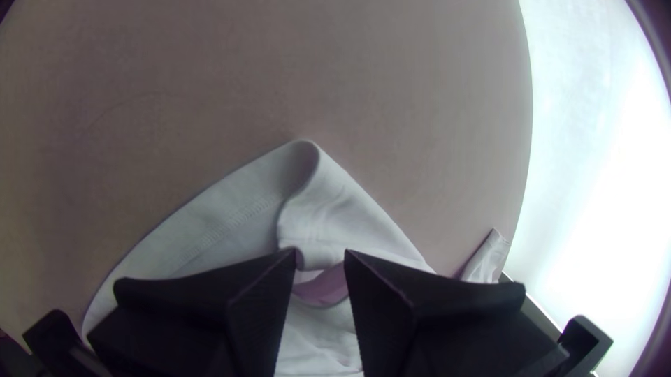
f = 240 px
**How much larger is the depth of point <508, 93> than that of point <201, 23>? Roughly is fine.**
99 millimeters

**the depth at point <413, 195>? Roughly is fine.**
170 millimeters

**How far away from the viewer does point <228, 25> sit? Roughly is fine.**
73 millimeters

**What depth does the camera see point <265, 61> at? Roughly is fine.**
87 millimeters

